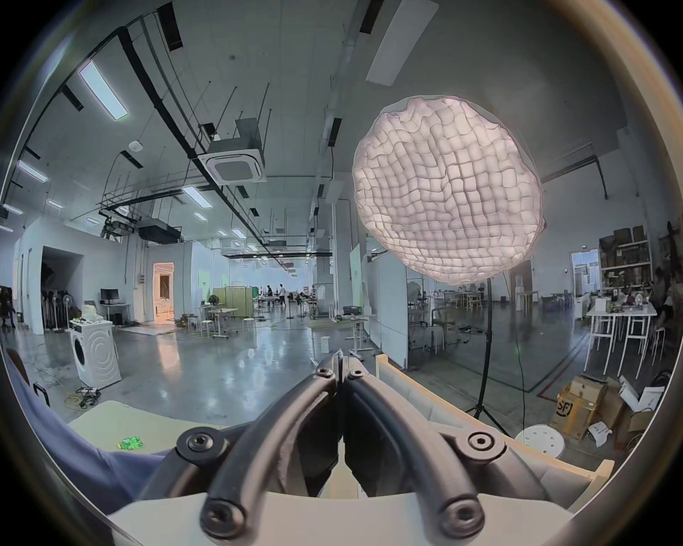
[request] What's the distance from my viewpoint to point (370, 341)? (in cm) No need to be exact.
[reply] Close to 432 centimeters.
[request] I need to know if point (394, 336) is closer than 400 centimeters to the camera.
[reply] Yep.
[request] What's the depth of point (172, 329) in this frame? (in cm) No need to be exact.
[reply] I'd estimate 477 centimeters.
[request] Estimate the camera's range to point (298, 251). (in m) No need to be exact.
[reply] I'd say 8.08 meters.
